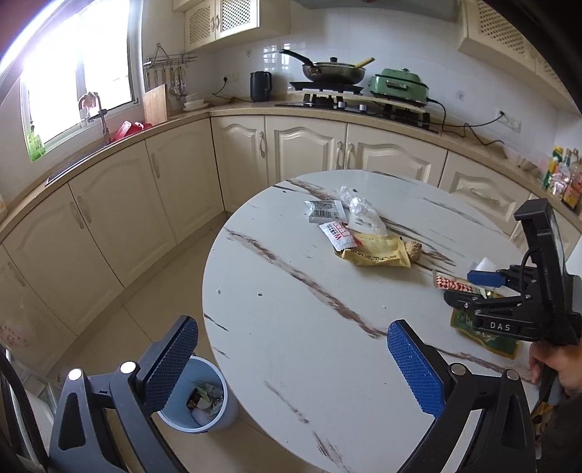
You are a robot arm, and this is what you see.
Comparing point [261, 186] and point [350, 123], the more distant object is point [261, 186].
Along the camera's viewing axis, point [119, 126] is 95.1 centimetres out.
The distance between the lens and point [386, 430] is 13.6 centimetres.
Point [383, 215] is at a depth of 36.5 centimetres.
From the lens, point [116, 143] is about 69.1 centimetres away.
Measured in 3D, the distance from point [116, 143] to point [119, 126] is 51.0 centimetres.
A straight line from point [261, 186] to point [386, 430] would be 122.4 centimetres long.
